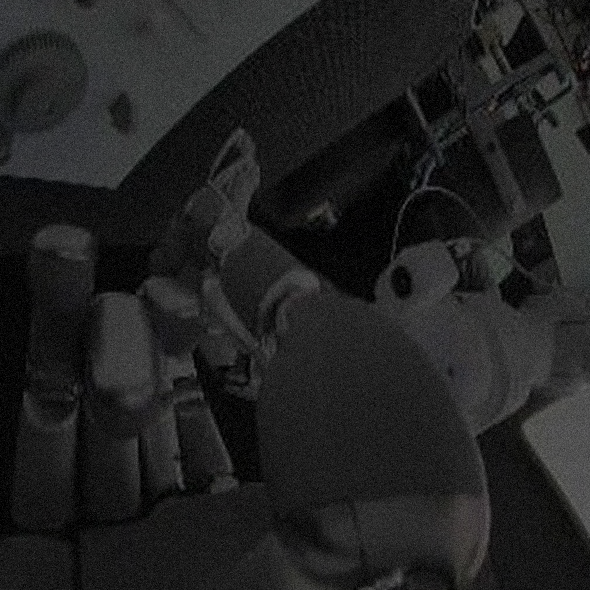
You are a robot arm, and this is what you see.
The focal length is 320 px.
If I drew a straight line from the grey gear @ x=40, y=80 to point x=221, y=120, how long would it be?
About 22.7 centimeters.
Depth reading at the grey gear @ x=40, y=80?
About 11.9 centimeters.
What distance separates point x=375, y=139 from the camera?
About 141.7 centimeters.
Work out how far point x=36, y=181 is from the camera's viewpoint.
About 20.4 centimeters.
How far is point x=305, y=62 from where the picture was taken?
About 32.0 centimeters.
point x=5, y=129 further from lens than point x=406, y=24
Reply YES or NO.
NO.
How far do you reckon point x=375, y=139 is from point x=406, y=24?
About 113.9 centimeters.
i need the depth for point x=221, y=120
About 33.1 centimeters.
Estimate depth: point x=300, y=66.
About 32.4 centimeters.
